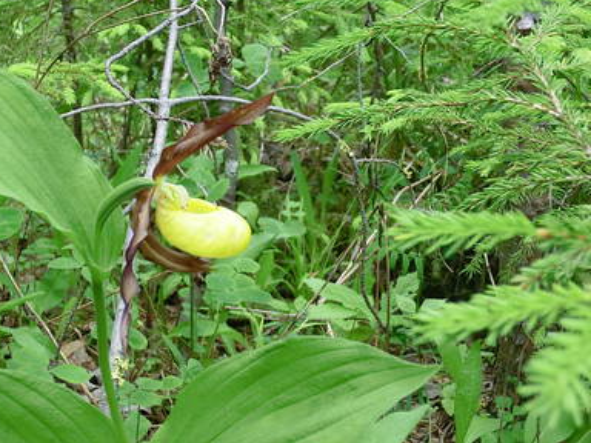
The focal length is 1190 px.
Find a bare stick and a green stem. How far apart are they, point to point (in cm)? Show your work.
Bare stick: at (183, 100), depth ≈ 53.0 cm
Green stem: at (106, 366), depth ≈ 41.7 cm
Offset across the image ≈ 10.8 cm
Depth offset = 53.0 - 41.7 = 11.3 cm
Straight-line distance = √(offset across the image² + depth offset²) = √(10.8² + 11.3²) = 15.6 cm
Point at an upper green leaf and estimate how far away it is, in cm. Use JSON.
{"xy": [22, 146], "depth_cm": 40.5}
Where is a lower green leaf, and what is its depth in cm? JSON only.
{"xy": [280, 411], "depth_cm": 42.0}
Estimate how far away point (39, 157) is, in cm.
40.9
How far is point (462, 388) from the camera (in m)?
0.474
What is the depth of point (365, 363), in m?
0.421
